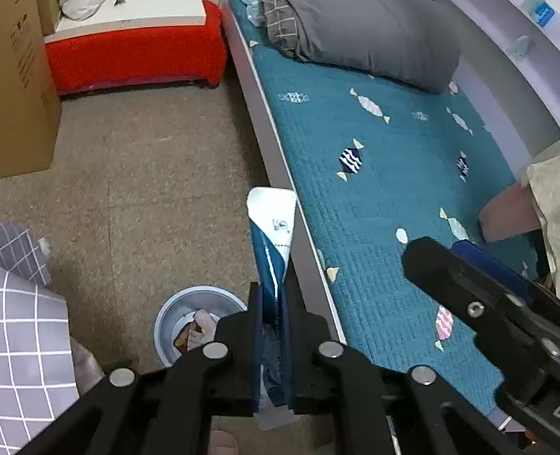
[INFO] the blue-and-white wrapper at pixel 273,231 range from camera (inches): 5
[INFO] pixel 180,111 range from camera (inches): 48
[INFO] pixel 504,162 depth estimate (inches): 45
